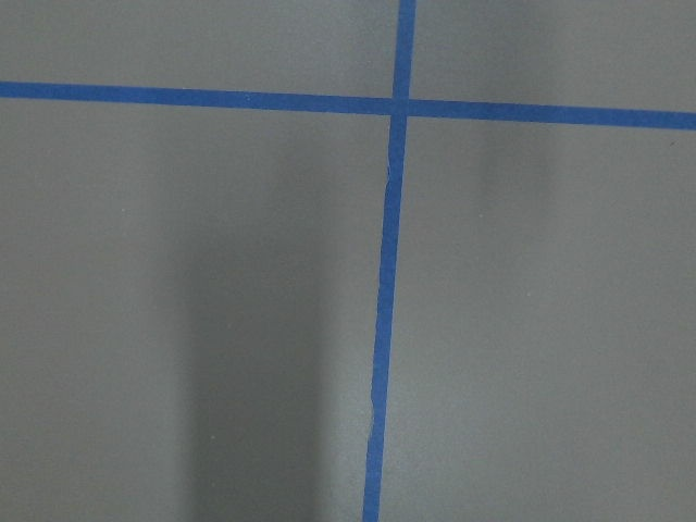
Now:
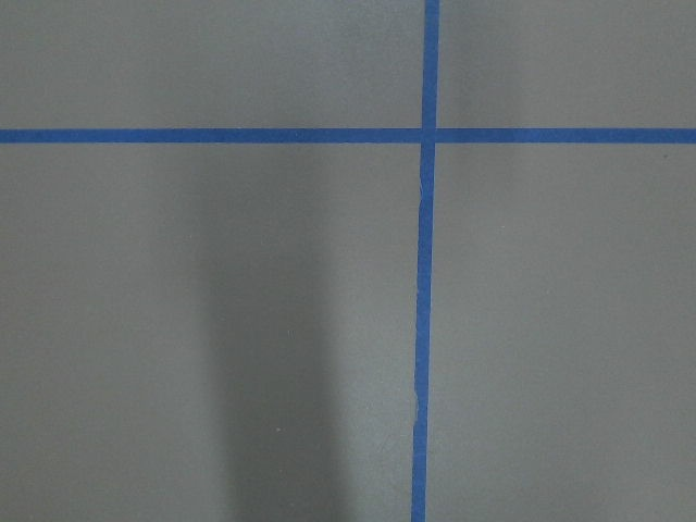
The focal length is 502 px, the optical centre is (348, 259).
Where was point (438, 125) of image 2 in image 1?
[411, 96]
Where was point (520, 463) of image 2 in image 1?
[488, 490]
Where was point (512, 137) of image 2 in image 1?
[495, 114]
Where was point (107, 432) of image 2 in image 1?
[18, 431]
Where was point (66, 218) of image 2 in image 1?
out of view
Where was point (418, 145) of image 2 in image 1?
[387, 117]
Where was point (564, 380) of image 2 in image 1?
[543, 396]
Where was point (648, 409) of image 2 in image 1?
[638, 435]
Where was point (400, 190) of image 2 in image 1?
[365, 169]
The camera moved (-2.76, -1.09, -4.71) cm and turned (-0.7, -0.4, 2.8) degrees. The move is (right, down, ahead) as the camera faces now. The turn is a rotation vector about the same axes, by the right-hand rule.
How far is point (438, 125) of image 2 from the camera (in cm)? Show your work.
Same point in image 1: (411, 96)
Lens distortion: small
Without the rotation = (411, 96) rotated by (0.7, 0.4, -2.8) degrees = (407, 86)
Disparity in y = 86 - 125 = -39 px
Pixels from centre = 86 - 259 = -173 px
Depth = (focal length * move down - pixels from centre * move ahead) / disparity = (502 * (-1.09) - (-173) * (-4.71)) / (-39) = (-547.18 - 814.83) / (-39) = -1362.01 / (-39) = 34.9 cm
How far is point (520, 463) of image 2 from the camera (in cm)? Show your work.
Same point in image 1: (488, 490)
Lens distortion: small
Without the rotation = (488, 490) rotated by (0.7, 0.4, -2.8) degrees = (502, 476)
Disparity in x = 502 - 520 = -18 px
Pixels from centre = 502 - 348 = 154 px
Depth = (focal length * move right - pixels from centre * move ahead) / disparity = (502 * (-2.76) - 154 * (-4.71)) / (-18) = (-1385.52 - (-725.34)) / (-18) = -660.18 / (-18) = 36.7 cm
